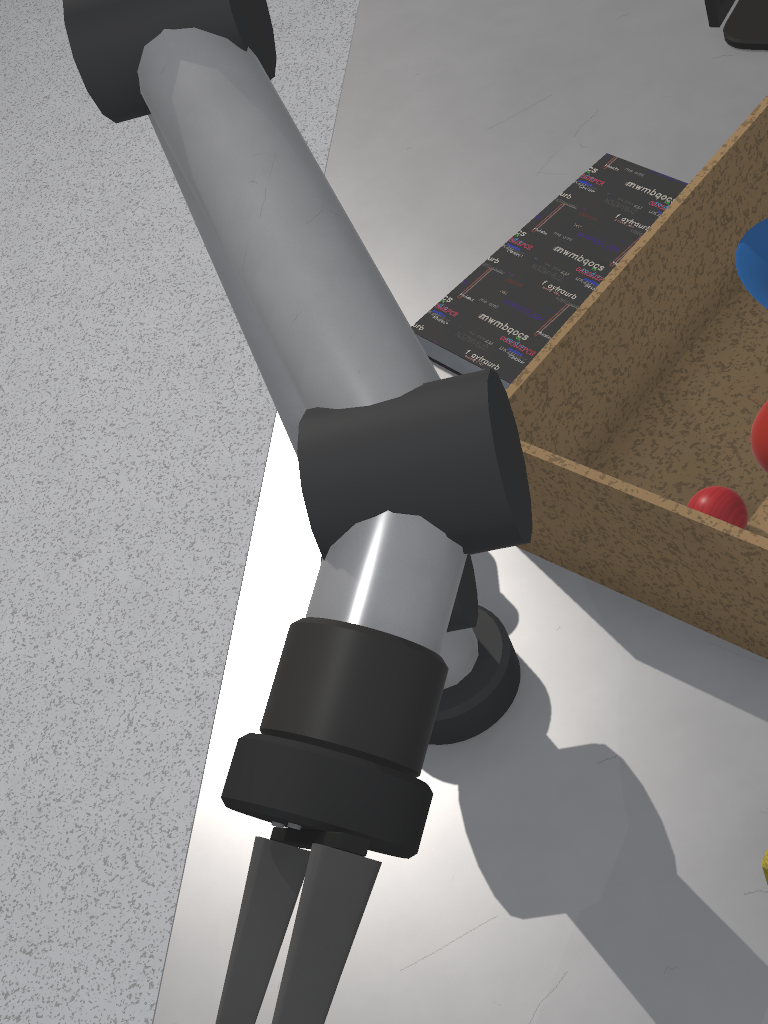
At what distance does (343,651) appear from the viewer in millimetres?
616

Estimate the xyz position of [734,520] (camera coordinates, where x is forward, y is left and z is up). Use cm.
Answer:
(105.0, -22.4, -0.5)

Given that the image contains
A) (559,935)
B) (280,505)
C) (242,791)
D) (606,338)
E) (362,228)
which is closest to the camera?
(242,791)

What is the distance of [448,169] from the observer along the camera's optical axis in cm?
143.9

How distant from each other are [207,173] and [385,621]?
0.22m

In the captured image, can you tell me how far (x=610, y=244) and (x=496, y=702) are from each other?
0.41 m

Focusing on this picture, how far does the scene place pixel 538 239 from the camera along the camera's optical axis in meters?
1.30

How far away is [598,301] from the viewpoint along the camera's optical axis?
3.593ft

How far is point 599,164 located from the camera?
4.378 ft

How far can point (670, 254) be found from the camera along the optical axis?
1.14 meters

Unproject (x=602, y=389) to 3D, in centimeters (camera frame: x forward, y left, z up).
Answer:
(113.5, -15.1, 8.5)

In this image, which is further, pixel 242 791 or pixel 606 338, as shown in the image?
pixel 606 338

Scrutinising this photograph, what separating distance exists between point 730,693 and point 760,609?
0.06 m

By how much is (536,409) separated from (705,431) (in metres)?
0.14

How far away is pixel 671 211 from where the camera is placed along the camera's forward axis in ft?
3.70

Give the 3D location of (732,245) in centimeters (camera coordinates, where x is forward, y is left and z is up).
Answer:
(119.8, -25.4, 19.4)

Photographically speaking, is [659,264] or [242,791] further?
[659,264]

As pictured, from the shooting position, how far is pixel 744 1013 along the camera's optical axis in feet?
2.87

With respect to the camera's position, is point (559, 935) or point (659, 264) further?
point (659, 264)

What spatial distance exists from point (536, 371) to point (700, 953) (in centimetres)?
38.1

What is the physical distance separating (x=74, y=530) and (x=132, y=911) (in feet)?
2.10

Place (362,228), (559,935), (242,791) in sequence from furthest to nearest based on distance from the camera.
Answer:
(362,228), (559,935), (242,791)

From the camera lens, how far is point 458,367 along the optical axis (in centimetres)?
126.0
